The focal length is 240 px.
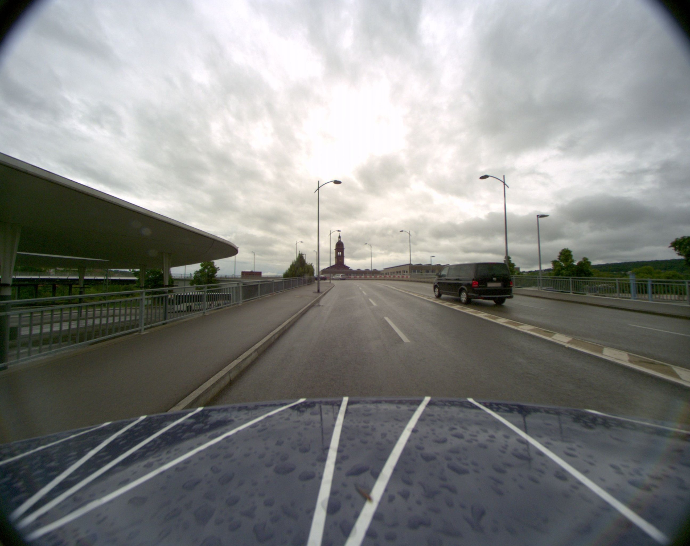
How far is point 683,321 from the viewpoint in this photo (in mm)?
8075

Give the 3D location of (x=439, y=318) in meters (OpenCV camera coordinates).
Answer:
(3.21, 1.47, 8.36)

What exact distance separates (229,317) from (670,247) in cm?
1837

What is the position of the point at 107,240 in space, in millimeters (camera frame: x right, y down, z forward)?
(-13796, -2059, 14002)

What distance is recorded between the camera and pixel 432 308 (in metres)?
10.5

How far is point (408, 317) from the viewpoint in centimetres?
848

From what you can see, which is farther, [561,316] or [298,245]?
[298,245]

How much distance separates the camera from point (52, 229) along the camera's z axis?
1145cm

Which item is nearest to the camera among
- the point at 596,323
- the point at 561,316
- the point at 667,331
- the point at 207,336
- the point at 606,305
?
the point at 207,336

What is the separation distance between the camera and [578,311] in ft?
32.6

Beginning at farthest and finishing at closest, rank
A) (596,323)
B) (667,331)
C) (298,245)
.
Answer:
1. (298,245)
2. (596,323)
3. (667,331)

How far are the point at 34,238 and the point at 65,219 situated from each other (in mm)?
8540

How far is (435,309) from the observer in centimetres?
1034

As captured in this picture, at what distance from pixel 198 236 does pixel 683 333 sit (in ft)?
71.7

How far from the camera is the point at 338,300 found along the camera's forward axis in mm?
15008

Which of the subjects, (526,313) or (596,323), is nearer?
(596,323)

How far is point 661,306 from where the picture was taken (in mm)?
10212

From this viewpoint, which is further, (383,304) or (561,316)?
(383,304)

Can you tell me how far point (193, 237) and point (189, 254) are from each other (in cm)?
545

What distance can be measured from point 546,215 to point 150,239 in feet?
91.2

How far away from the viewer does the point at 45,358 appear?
3835 millimetres

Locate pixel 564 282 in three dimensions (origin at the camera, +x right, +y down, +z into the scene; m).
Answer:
(14.11, 0.43, 15.66)

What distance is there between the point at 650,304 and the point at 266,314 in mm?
16489
